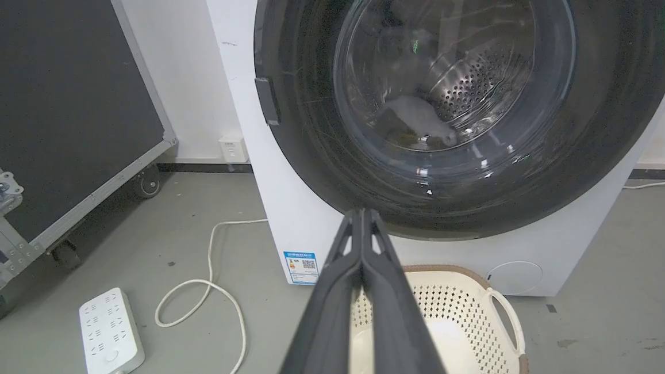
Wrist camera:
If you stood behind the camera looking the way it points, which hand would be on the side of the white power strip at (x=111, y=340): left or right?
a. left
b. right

a.

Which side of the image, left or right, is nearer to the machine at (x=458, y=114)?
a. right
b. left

a.

